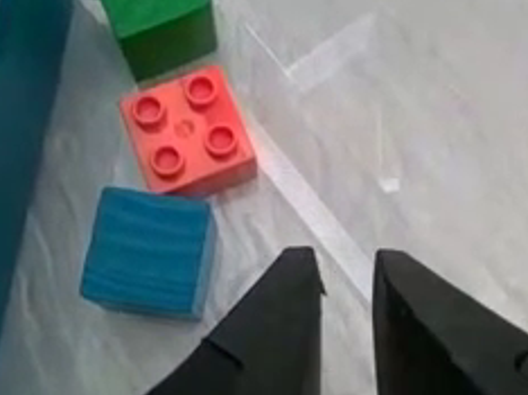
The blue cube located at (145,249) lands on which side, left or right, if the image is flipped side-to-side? right
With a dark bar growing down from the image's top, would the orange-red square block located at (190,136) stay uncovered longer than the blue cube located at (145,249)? no
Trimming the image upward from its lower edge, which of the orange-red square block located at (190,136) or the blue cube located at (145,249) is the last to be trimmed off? the orange-red square block
